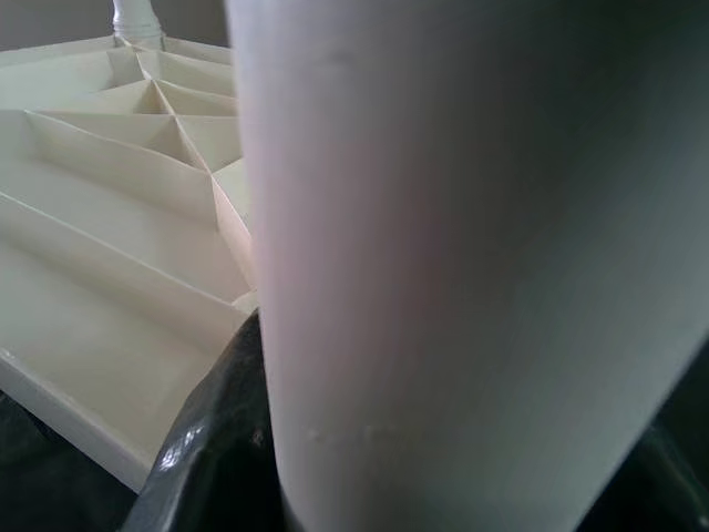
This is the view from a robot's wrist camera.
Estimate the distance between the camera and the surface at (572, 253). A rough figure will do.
5 cm
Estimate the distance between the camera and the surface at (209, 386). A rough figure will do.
6 cm
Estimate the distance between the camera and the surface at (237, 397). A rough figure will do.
6 cm
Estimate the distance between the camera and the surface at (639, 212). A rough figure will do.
5 cm
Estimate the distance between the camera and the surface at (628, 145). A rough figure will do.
5 cm
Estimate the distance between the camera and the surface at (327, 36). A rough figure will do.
5 cm
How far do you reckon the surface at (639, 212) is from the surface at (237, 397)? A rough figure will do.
5 cm
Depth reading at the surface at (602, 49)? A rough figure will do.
4 cm
